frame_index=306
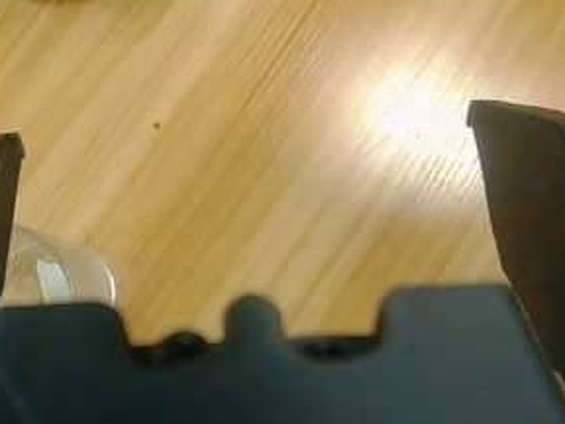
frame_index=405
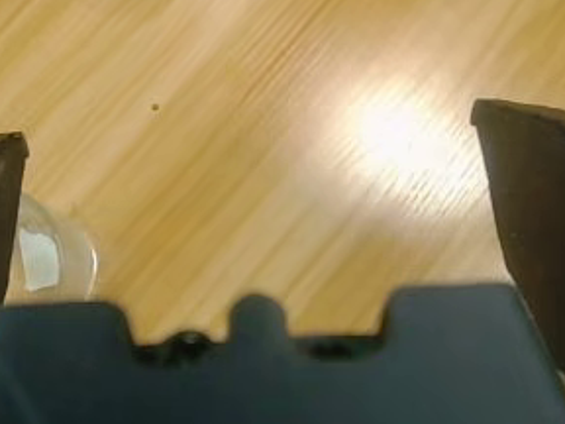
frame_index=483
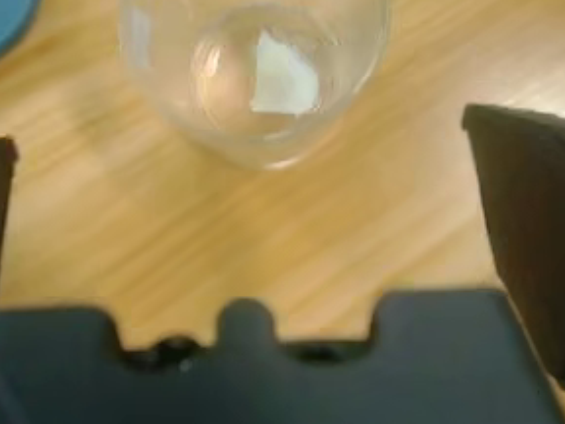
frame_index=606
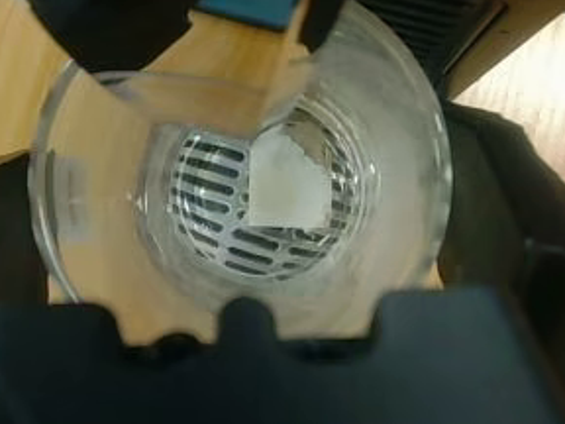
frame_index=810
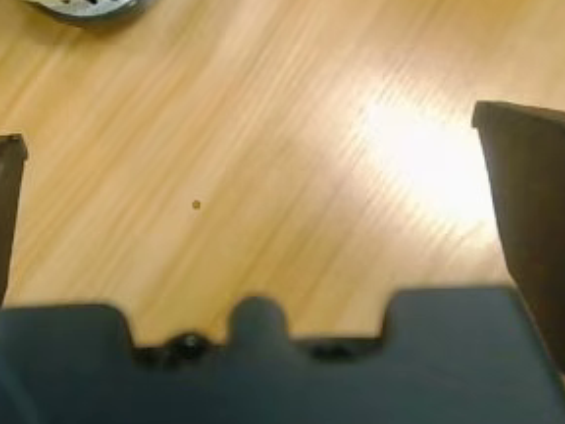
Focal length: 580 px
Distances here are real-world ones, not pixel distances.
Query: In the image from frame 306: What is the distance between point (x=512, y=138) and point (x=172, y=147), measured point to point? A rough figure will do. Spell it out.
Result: two hundred thirty-two millimetres
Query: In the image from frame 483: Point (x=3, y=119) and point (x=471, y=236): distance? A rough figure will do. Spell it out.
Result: one hundred ninety-seven millimetres
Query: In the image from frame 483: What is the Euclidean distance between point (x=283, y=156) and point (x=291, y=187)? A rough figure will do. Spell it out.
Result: thirteen millimetres
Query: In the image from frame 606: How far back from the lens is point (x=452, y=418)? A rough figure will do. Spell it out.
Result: forty-nine millimetres
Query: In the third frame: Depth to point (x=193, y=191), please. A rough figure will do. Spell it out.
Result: two hundred thirty-four millimetres
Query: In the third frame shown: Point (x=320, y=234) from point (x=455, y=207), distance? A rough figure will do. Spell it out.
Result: fifty-three millimetres
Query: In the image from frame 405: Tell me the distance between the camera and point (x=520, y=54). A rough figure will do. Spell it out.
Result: three hundred forty-five millimetres
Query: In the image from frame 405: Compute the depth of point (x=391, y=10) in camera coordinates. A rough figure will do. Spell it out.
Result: three hundred thirty-seven millimetres
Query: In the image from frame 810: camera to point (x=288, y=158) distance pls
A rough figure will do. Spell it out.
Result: two hundred sixty-one millimetres
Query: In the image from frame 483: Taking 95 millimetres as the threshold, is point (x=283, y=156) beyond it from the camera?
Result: yes
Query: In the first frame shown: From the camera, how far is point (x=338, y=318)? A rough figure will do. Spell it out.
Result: three hundred sixteen millimetres
